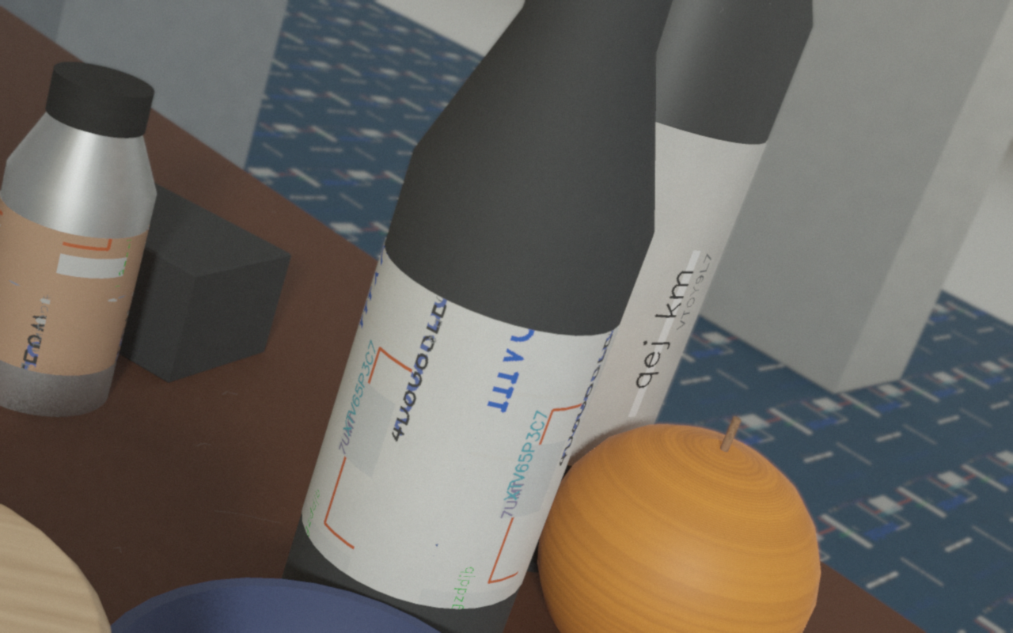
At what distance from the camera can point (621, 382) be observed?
1.357 feet

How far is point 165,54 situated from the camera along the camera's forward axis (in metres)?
2.401

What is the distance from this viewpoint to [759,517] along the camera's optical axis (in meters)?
0.362

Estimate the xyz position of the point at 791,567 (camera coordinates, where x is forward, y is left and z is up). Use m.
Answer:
(0.364, -0.076, -0.067)

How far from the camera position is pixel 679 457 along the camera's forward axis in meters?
0.371

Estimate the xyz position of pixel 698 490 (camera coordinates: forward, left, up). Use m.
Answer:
(0.362, -0.051, -0.046)

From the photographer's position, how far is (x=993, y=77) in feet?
10.045

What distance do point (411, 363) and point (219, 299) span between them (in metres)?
0.188

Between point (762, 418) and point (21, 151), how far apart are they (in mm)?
2671

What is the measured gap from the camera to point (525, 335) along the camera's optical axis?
301 mm

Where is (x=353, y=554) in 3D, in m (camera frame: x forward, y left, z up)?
(0.325, 0.037, -0.057)

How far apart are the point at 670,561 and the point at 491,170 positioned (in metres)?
0.122

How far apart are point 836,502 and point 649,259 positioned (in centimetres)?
238.6

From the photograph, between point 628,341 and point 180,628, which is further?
point 628,341

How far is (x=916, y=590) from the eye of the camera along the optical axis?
95.47 inches

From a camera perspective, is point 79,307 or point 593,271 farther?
point 79,307

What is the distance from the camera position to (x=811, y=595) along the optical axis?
37.3 cm

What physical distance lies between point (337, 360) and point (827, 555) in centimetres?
205.3

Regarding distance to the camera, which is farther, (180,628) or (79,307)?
(79,307)

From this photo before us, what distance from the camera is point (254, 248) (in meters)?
0.499

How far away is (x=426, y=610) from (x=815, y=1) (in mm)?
3116
